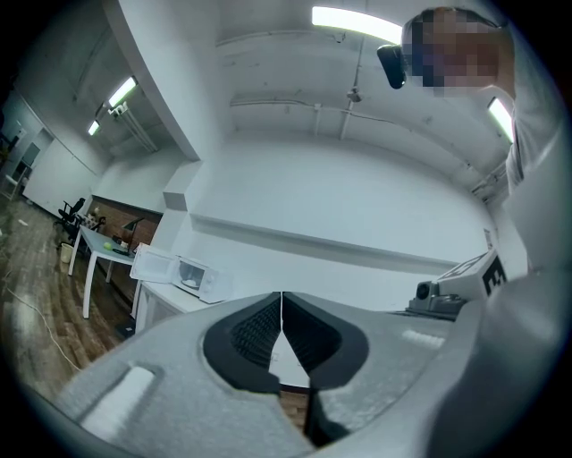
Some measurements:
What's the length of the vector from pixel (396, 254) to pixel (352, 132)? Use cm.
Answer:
176 cm
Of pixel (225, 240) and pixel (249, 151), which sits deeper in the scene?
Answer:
pixel (249, 151)
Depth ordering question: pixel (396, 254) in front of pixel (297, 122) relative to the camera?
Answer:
yes
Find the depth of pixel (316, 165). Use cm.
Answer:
153 cm
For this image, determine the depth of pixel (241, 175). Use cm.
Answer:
152 cm
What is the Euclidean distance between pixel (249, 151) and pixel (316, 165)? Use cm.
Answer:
93 cm
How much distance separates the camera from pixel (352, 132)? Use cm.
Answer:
163 cm
